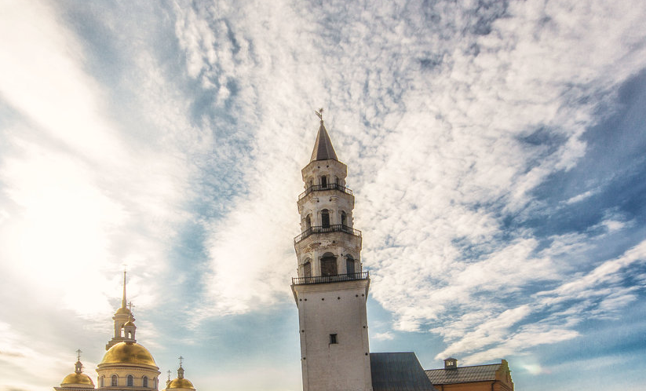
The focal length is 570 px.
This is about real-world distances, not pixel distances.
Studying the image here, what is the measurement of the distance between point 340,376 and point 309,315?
16.5 ft

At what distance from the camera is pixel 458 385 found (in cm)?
5158

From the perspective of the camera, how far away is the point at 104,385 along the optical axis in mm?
70669

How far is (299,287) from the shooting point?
4319 centimetres

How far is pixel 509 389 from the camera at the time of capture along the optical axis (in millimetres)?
56191

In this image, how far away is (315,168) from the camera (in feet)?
156

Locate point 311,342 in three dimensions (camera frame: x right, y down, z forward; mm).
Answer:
(-905, 11106, 41893)

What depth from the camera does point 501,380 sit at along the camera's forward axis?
52250 mm

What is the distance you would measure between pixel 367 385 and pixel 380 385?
188 centimetres

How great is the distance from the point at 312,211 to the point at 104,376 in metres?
43.0

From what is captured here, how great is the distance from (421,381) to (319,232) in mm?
13775

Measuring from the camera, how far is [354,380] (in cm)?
4077

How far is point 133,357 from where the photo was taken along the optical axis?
72.2 metres

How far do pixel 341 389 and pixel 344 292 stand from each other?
711 cm

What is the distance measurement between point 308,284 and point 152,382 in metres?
40.9

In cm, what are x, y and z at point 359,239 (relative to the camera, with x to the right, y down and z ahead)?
(288, 369, 4600)

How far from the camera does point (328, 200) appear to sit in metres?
46.0

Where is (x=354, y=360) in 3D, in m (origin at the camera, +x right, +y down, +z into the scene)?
(2.28, 12.22, 41.17)
